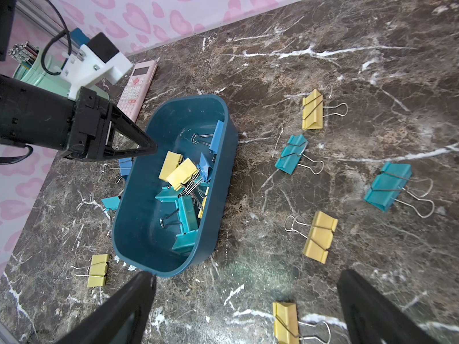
Quick one: lateral offset from the jaws to the blue clip at 392,179? No need to be exact.

My estimate is 163 millimetres right.

Distance of the yellow clip at 173,158 from the gripper fingertips? No need to be exact.

298 millimetres, roughly.

What is the forward (approach-axis) distance from the jaw tips to the teal clip at 292,154? No need to be exact.

184 millimetres along the approach axis.

What lateral correction lines the TCP up with the teal clip at 292,154? No need to be exact.

Roughly 65 millimetres right for the teal clip at 292,154.

